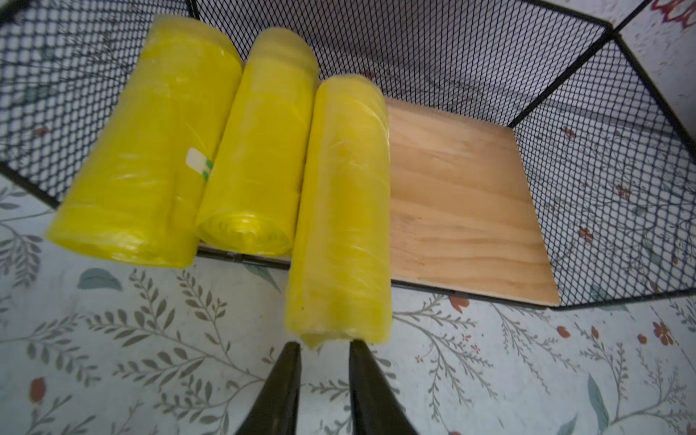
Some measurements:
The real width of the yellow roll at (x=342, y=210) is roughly 4 centimeters.
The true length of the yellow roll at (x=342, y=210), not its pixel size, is 13 centimeters.
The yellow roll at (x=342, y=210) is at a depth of 11 centimeters.
